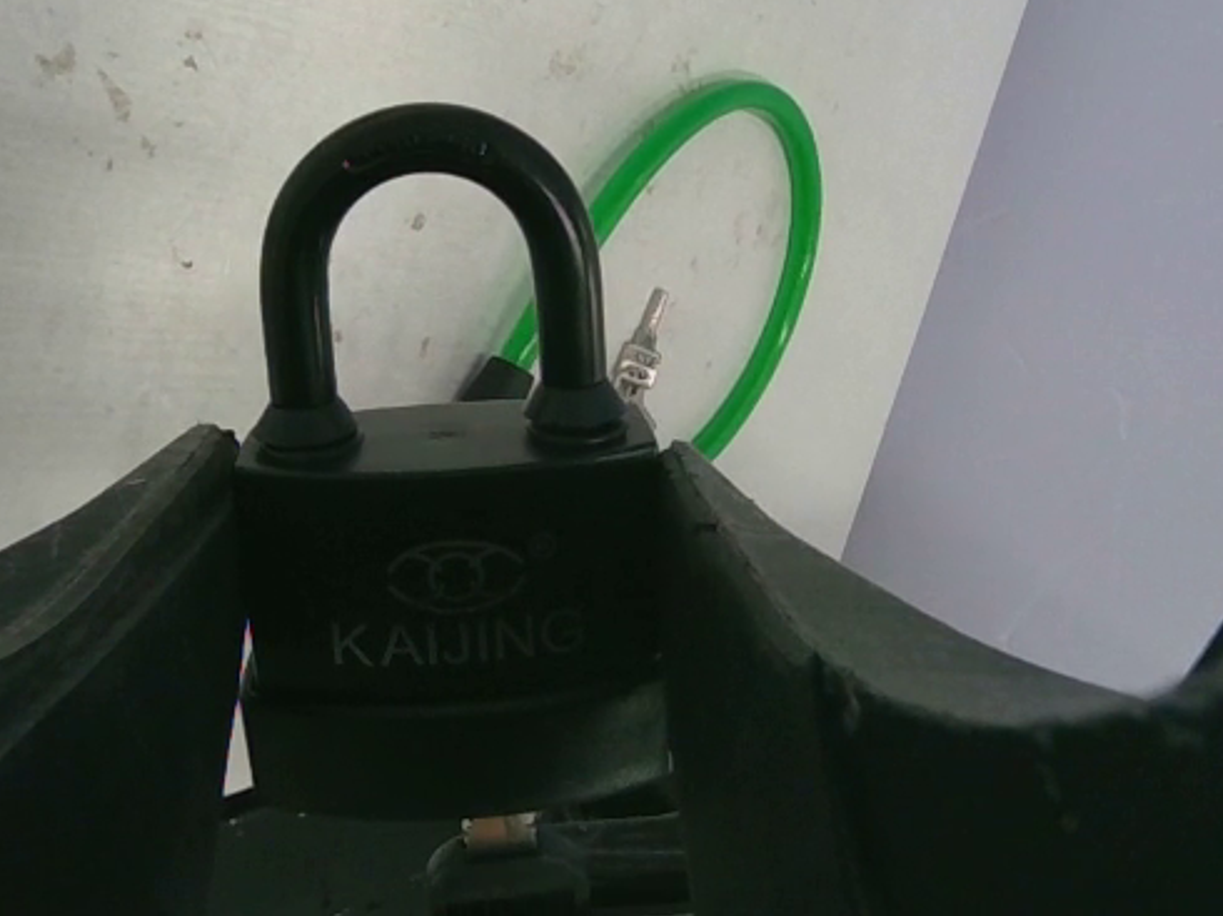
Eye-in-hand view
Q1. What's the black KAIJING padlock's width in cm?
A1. 5

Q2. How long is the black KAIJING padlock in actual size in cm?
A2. 9

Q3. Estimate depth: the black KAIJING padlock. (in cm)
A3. 12

